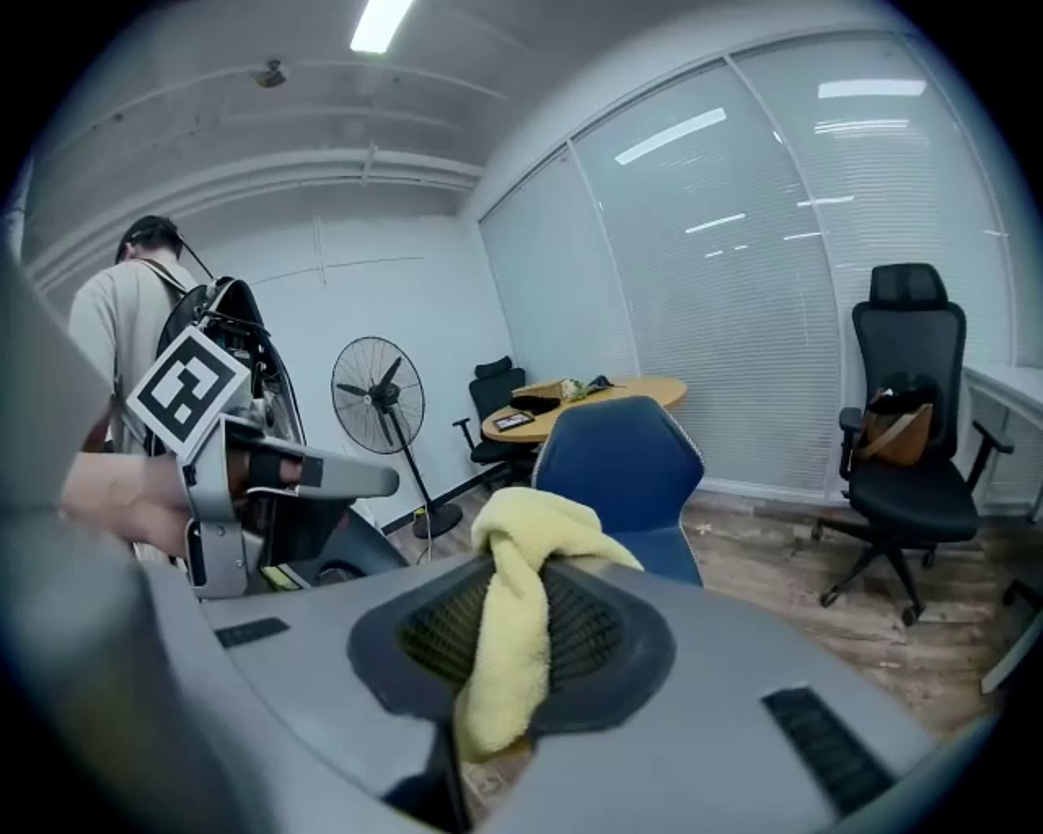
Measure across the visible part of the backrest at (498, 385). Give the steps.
Real size ≈ 49.4 cm
Edges: (471, 395), (525, 376)
Size in the image = √((525 - 471)² + (395 - 376)²) = 57 px
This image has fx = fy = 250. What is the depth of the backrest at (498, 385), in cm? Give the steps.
Distance = focal length × real size / size in the image = 250 × 49.4 / 57 = 216.7 cm
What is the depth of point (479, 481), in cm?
222.0
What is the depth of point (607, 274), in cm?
129.0
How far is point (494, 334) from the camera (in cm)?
218.9
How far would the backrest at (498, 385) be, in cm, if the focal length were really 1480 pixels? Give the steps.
Distance = focal length × real size / size in the image = 1480 × 49.4 / 57 = 1282.7 cm
